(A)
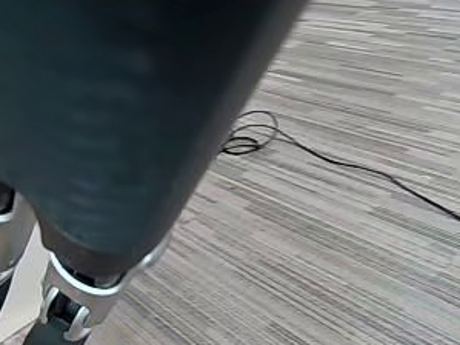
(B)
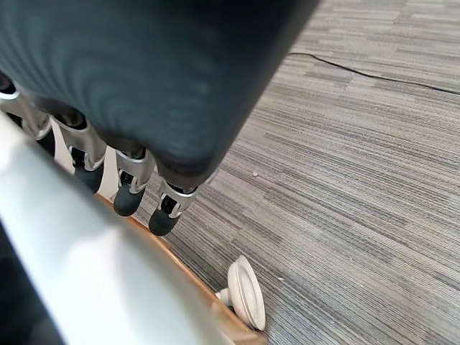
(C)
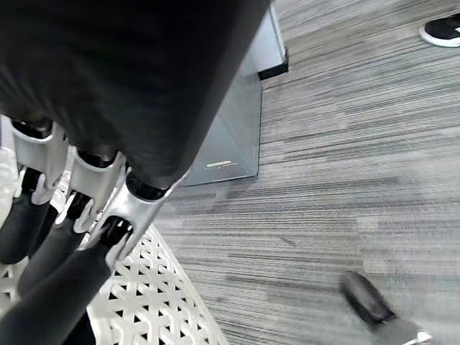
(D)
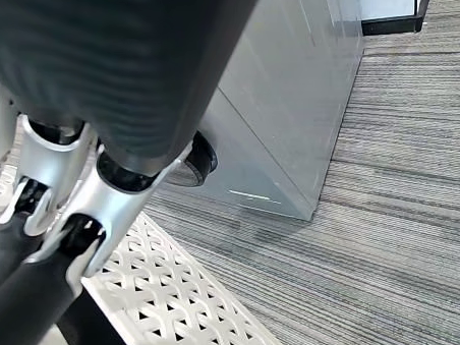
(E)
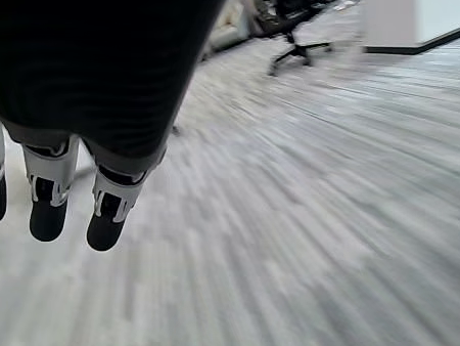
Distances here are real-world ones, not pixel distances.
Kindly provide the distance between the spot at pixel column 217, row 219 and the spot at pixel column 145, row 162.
1083 millimeters
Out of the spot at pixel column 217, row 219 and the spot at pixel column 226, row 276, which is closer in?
the spot at pixel column 226, row 276
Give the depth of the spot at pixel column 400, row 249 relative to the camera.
806 millimeters
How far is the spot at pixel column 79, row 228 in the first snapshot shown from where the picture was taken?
74 millimeters
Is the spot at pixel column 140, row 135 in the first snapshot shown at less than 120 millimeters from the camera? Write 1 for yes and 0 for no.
1
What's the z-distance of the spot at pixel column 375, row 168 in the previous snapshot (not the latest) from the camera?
733 millimeters
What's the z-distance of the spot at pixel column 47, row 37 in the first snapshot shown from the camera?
58 millimeters
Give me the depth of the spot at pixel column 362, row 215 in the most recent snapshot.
914 millimeters
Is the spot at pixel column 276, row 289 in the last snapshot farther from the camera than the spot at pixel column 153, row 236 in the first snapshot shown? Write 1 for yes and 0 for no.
1
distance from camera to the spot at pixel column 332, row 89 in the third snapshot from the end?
877 millimeters
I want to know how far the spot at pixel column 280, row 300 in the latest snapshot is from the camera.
790 millimeters
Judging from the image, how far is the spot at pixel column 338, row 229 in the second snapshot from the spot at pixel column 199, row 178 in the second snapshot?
623 millimeters
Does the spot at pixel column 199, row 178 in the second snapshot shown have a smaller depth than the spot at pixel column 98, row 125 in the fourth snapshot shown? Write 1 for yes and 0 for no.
0
